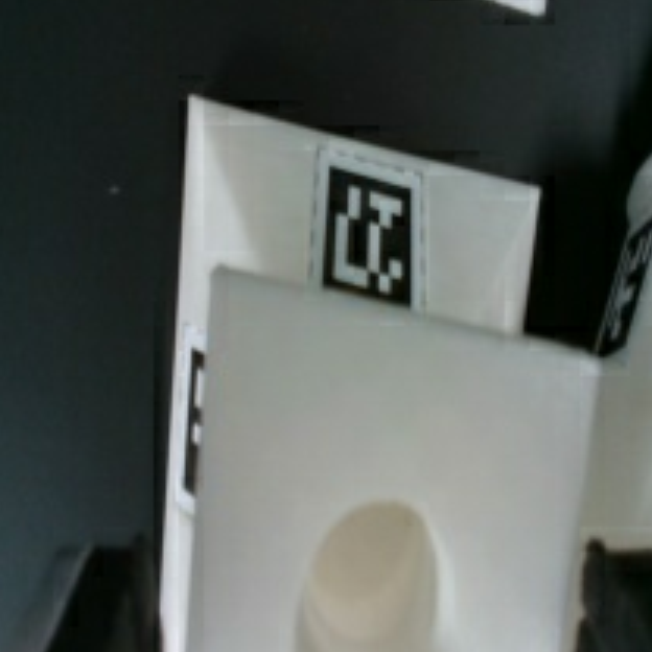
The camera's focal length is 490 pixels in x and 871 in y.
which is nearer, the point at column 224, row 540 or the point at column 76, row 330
the point at column 224, row 540
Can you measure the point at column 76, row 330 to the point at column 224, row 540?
0.079 metres
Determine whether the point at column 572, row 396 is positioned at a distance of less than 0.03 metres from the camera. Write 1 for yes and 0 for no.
0
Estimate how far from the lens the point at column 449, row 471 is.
0.071 metres
